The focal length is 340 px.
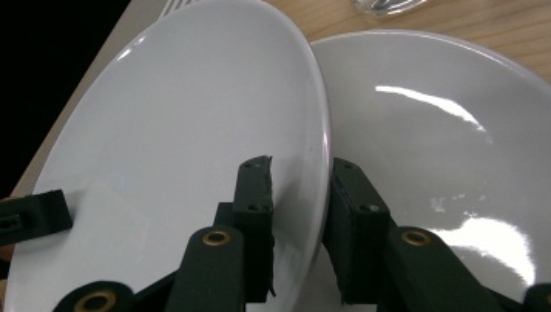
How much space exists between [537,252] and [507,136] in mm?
34

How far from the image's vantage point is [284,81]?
0.440 feet

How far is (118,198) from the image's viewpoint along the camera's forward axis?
197 millimetres

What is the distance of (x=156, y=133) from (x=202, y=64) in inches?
1.98

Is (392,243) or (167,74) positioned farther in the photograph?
(167,74)

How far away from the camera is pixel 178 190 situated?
178mm

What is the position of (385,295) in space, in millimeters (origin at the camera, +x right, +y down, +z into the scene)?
(23, 30, 71)

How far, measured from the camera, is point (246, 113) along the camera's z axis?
0.160 meters

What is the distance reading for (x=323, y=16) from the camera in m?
0.219

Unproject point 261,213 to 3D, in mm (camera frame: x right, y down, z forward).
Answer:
(-3, 13, 72)

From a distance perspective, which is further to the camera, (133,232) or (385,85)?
(133,232)

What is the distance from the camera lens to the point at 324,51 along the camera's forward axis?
0.161 m

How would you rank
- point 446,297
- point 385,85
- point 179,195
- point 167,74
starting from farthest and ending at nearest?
1. point 167,74
2. point 179,195
3. point 385,85
4. point 446,297

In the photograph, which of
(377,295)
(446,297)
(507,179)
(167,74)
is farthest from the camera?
(167,74)

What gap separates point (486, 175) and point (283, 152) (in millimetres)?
66

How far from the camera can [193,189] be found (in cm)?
17.2

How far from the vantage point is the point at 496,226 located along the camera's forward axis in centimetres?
10.0

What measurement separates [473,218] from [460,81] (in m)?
0.046

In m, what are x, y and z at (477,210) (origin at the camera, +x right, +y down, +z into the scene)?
(0.063, 0.017, 0.105)

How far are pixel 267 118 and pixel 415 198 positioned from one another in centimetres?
6.5

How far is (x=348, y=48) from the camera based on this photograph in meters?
0.153

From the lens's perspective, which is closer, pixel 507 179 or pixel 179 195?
pixel 507 179

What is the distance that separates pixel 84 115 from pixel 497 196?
0.748 ft
